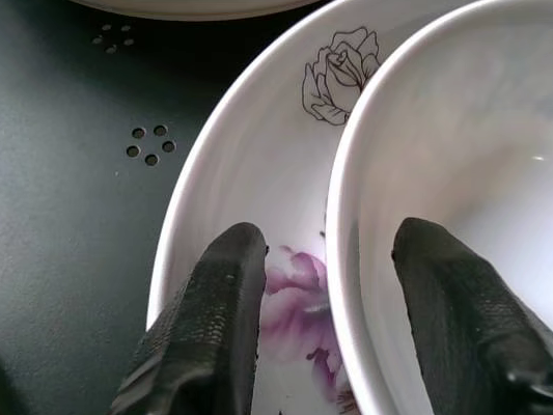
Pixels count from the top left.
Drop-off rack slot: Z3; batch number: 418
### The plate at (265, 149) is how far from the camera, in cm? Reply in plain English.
12.9 cm, roughly.

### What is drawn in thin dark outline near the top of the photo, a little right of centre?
a rose

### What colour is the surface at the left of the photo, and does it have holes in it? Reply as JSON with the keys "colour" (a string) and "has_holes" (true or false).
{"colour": "dark grey", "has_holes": true}

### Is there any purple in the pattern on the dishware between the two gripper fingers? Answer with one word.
Yes

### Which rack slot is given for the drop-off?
Z3

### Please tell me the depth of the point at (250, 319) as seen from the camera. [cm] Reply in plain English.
Roughly 7.6 cm from the viewpoint.

